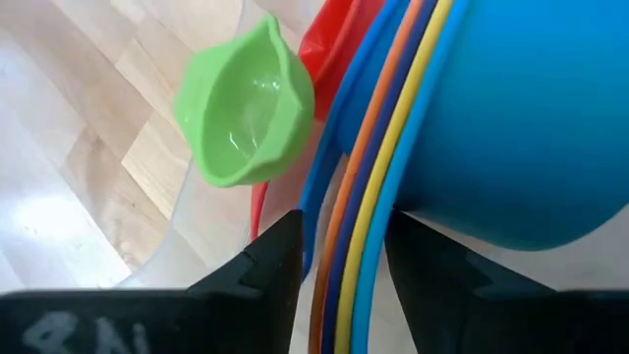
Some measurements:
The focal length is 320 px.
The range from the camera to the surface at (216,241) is 19.1 cm.
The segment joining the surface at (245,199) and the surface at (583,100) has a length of 15.6 cm.
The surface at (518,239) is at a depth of 8.6 cm.
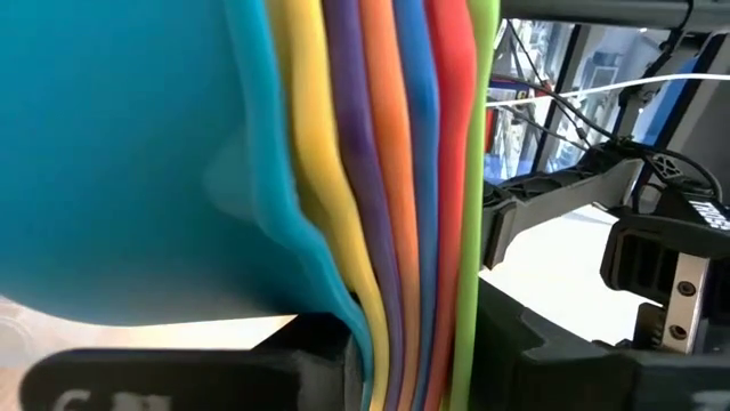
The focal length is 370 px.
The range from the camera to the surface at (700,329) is 16.7 cm.
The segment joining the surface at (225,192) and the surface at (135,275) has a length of 3.2 cm.
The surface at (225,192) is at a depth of 6.7 cm.
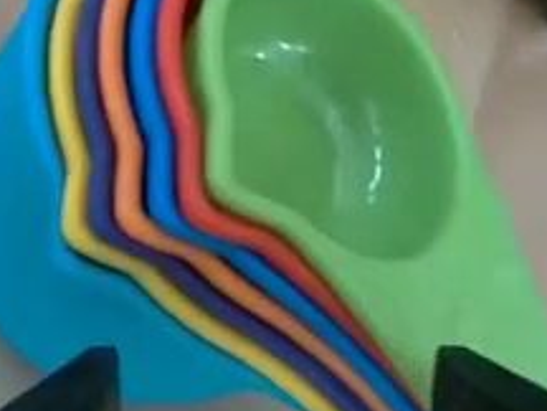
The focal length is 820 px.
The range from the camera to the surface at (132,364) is 13.1 cm.
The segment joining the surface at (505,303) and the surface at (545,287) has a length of 15.0 cm.
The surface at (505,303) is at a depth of 13.8 cm.
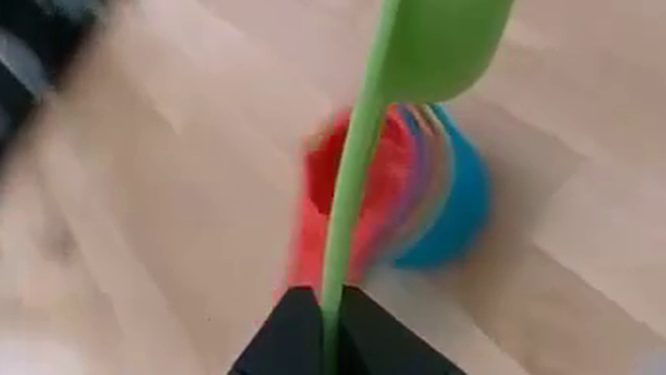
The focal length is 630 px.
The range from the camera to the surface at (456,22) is 10.3 cm.
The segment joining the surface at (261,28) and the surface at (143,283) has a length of 21.5 cm.
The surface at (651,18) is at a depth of 30.9 cm.
